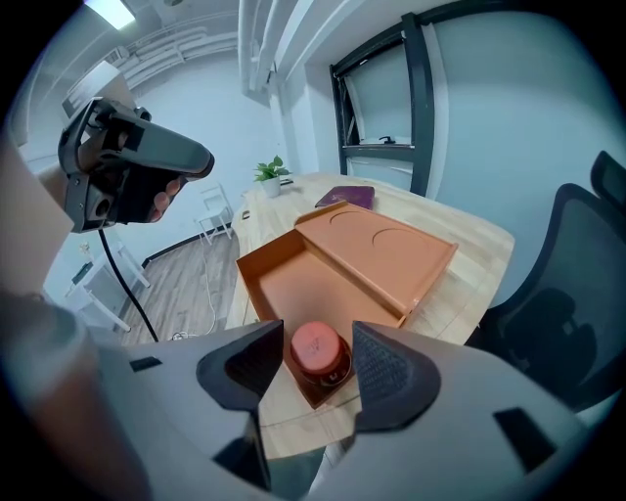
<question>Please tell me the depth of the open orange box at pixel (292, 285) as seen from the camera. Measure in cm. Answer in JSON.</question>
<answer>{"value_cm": 25.0}</answer>
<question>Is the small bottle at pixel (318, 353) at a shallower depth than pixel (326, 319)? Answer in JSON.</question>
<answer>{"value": true}</answer>
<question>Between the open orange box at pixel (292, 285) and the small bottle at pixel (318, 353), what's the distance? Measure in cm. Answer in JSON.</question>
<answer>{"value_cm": 18.0}</answer>
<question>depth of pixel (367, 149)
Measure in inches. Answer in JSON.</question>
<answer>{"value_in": 42.3}</answer>
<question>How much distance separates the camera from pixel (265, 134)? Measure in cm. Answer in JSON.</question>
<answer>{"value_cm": 187.6}</answer>
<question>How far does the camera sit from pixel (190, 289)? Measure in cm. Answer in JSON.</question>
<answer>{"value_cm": 132.1}</answer>
